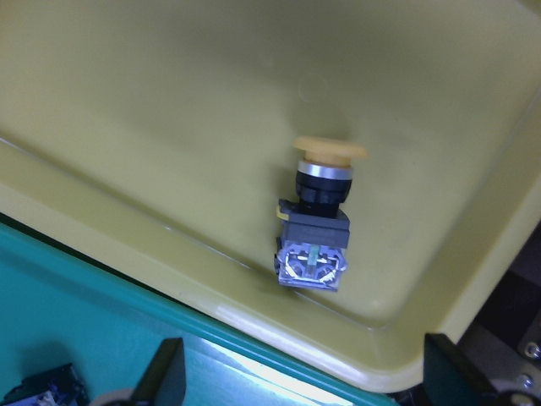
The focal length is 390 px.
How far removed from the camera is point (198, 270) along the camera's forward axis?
211mm

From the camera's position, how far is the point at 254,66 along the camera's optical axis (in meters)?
0.213

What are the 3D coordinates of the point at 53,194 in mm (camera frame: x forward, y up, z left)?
(203, 5, 113)

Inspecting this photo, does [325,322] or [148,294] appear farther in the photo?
[325,322]

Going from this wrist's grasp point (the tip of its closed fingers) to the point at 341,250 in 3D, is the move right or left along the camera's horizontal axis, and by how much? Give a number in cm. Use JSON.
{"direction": "right", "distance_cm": 2.4}

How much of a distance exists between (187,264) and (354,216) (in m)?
0.099

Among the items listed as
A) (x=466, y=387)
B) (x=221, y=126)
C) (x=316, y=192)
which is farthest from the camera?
(x=221, y=126)

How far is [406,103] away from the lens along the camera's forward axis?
0.219m

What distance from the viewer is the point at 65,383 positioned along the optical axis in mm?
228

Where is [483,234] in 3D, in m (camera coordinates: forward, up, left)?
(0.214, -0.017, -0.115)

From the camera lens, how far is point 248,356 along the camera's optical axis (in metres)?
0.216

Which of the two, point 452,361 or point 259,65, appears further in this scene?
point 259,65

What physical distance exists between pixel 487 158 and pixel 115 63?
0.213m

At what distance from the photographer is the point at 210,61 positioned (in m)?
0.212

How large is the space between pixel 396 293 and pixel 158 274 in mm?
140

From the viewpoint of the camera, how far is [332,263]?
0.672ft

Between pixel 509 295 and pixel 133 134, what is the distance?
0.755 ft

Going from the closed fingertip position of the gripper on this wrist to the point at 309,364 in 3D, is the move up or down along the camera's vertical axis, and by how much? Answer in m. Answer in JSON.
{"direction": "down", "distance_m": 0.032}

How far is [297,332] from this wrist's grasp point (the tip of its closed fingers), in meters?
0.053

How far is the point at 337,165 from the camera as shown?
199 millimetres

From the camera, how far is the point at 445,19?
0.694ft

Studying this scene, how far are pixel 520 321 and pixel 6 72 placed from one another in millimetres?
303

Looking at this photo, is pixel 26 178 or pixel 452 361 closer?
pixel 452 361

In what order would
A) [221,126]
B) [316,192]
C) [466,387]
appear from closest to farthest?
[466,387] → [316,192] → [221,126]

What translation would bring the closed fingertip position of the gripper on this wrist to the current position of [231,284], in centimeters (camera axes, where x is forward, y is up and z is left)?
(5.4, 1.3, 3.4)

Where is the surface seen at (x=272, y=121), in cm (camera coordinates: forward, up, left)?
(21.8, 4.5, 0.0)

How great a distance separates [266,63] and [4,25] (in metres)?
0.139
